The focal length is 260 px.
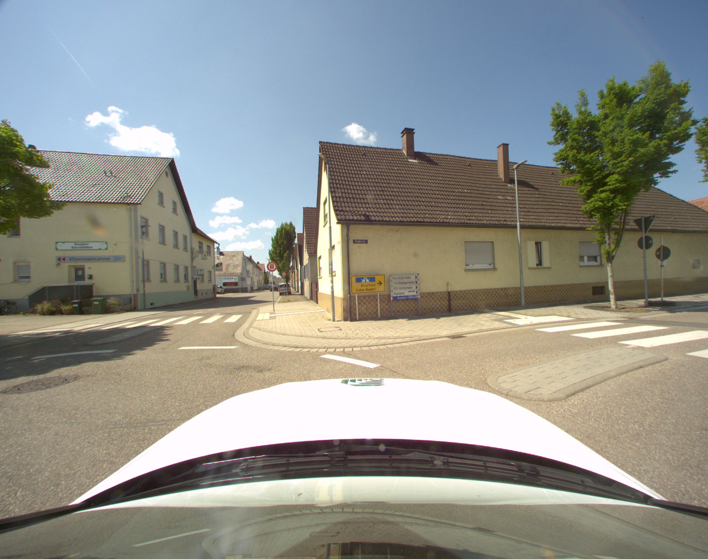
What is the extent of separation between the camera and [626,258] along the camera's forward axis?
14.8 m

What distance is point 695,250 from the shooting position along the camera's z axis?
16.6 m

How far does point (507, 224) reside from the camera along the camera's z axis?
40.1 feet

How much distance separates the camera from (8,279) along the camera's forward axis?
17.9m

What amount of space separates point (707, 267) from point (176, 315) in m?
33.3

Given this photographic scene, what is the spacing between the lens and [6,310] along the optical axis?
17415mm

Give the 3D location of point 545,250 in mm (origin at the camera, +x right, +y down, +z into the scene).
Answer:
(9249, -1332, 13120)

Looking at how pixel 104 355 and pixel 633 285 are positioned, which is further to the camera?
pixel 633 285

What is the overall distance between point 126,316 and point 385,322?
16835mm

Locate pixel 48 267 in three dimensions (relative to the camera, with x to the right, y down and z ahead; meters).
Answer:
(-21.59, -0.74, 18.44)

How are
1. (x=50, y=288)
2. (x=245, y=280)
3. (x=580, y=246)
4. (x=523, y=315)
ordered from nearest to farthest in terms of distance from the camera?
1. (x=523, y=315)
2. (x=580, y=246)
3. (x=50, y=288)
4. (x=245, y=280)

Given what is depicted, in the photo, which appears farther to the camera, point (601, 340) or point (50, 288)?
point (50, 288)

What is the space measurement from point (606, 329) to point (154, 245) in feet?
95.1

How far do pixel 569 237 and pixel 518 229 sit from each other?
3923 millimetres

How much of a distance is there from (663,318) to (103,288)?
30175 millimetres

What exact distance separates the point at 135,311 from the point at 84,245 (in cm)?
585

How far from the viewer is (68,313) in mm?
17173

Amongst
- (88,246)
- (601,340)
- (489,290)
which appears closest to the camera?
(601,340)

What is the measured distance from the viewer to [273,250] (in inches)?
1416

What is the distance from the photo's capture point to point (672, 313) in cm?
965

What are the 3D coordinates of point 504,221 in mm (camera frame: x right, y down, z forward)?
(6796, -2585, 12355)

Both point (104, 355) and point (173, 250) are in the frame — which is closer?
point (104, 355)

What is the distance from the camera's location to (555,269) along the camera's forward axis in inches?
523
